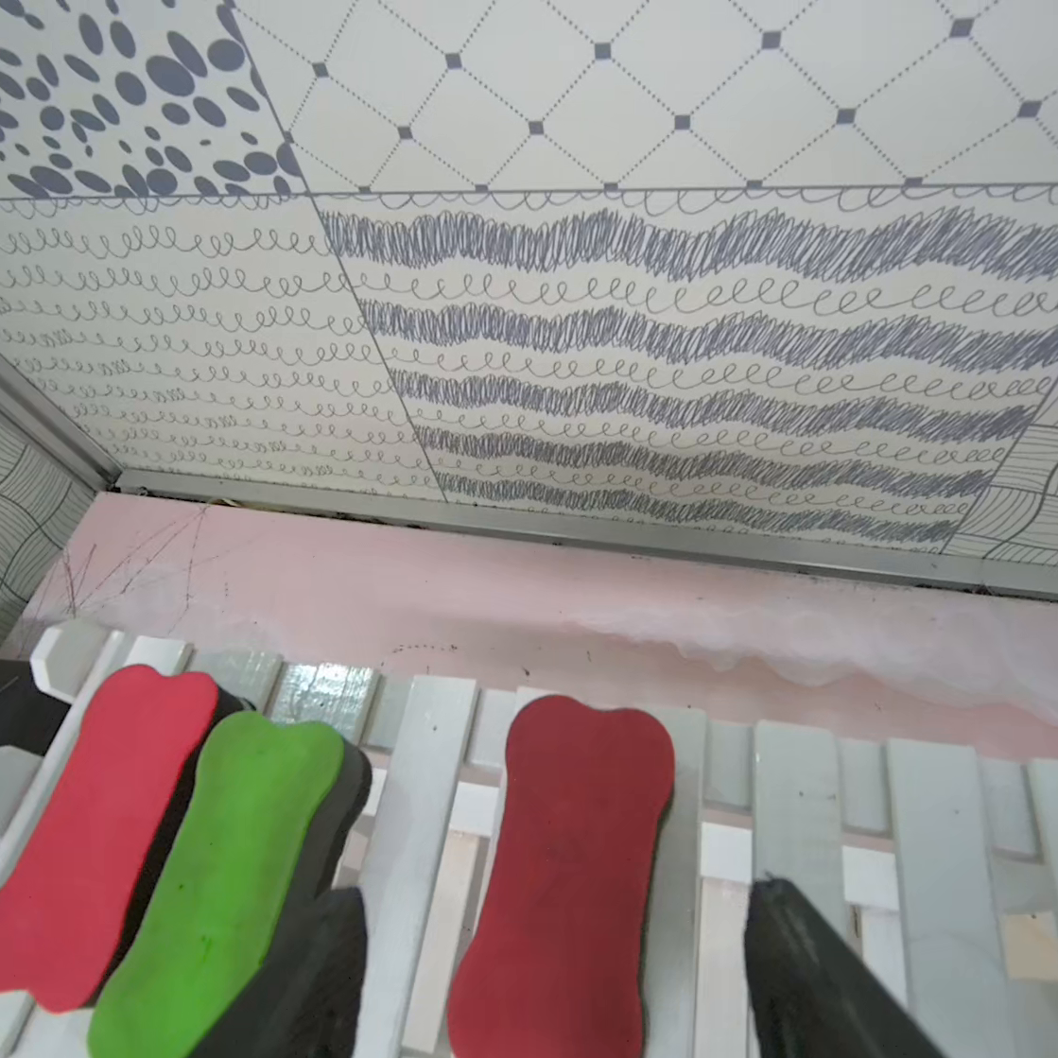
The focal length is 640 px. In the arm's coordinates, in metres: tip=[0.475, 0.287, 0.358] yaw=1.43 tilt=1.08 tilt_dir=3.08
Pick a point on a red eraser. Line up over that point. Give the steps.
Red eraser: at (543, 1010)
Where the gripper would land: (580, 947)
Error right in the picture ≈ -0.008 m
Error up in the picture ≈ -0.010 m
Picture right, in the arm's axes = (cos(yaw), sin(yaw)) = (cos(1.43), sin(1.43)) = (0.140, 0.990)
Picture up, in the arm's axes = (-sin(yaw), cos(yaw)) = (-0.990, 0.140)
Move = error right × picture right + error up × picture up = -0.008 × (0.140, 0.990) + (-0.010) × (-0.990, 0.140) = (0.009, -0.009) m
New position = tip + move = (0.475, 0.287) + (0.009, -0.009) = (0.484, 0.278) m
Distance to move = √(0.009² + (-0.009)²) = 0.013 m
Lined up before moving (within 0.02 m)? 0.013 < 0.02, so yes
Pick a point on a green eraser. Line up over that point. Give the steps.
Green eraser: at (285, 782)
Where the gripper would land: (580, 947)
Error right in the picture ≈ -0.068 m
Error up in the picture ≈ 0.031 m
Picture right, in the arm's axes = (cos(yaw), sin(yaw)) = (cos(1.43), sin(1.43)) = (0.140, 0.990)
Picture up, in the arm's axes = (-sin(yaw), cos(yaw)) = (-0.990, 0.140)
Move = error right × picture right + error up × picture up = -0.068 × (0.140, 0.990) + 0.031 × (-0.990, 0.140) = (-0.040, -0.063) m
New position = tip + move = (0.475, 0.287) + (-0.040, -0.063) = (0.435, 0.224) m
Distance to move = √((-0.040)² + (-0.063)²) = 0.075 m
Lined up before moving (within 0.02 m)? 0.075 ≥ 0.02, so no
